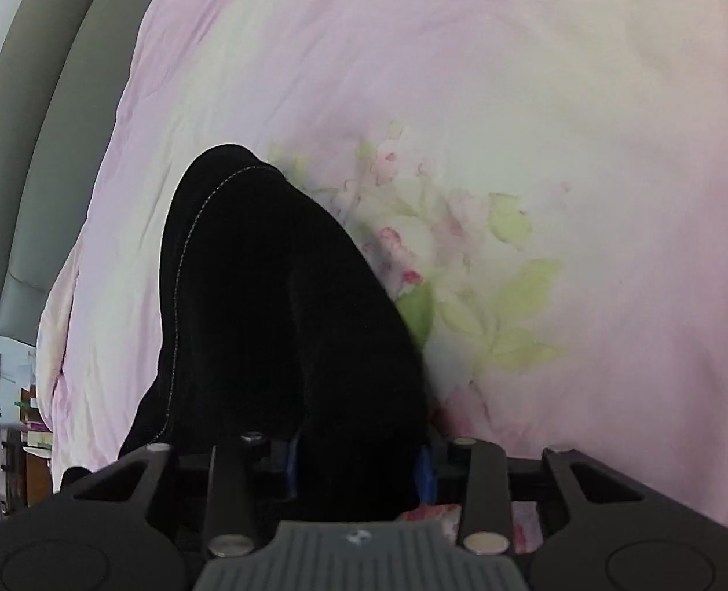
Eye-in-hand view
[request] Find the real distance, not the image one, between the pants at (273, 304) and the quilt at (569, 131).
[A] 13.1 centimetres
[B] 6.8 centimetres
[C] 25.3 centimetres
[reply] [A] 13.1 centimetres
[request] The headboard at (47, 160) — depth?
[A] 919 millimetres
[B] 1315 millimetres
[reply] [A] 919 millimetres
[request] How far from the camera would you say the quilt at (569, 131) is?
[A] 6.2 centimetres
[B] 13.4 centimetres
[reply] [B] 13.4 centimetres
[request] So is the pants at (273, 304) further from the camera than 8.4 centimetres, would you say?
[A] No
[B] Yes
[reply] [B] Yes
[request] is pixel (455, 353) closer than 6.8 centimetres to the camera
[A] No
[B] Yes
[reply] [A] No
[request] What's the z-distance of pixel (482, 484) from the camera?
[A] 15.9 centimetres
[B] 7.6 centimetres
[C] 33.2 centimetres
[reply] [B] 7.6 centimetres
